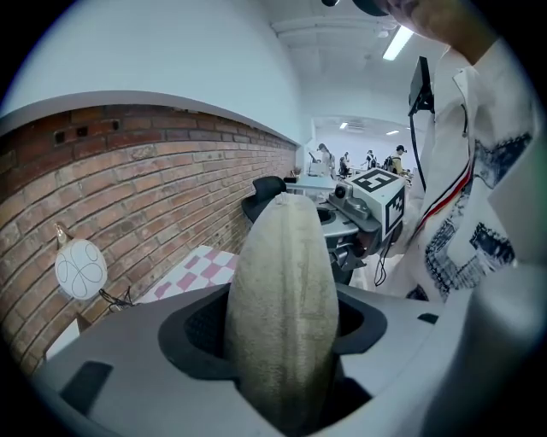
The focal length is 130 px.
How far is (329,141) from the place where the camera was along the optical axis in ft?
12.075

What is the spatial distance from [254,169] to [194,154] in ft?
2.094

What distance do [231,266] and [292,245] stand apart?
0.523 metres

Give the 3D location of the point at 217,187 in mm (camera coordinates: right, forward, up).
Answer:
(-337, 742, 215)

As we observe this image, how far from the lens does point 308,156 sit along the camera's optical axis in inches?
104.59

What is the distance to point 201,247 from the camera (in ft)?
2.078

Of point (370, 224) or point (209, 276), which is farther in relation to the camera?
point (209, 276)

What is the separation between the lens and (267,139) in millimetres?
1291

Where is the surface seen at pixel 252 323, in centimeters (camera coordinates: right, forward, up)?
(-1.2, 6.6, -6.2)

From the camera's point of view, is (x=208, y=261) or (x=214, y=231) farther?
(x=214, y=231)

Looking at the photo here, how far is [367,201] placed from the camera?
0.462ft

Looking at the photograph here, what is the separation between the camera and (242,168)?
0.950 m

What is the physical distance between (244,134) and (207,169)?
0.486m

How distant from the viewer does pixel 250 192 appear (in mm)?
1122

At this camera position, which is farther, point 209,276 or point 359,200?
point 209,276

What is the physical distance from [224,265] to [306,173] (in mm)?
2664

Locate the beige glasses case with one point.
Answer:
(282, 307)

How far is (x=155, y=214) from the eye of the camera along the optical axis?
41.8cm
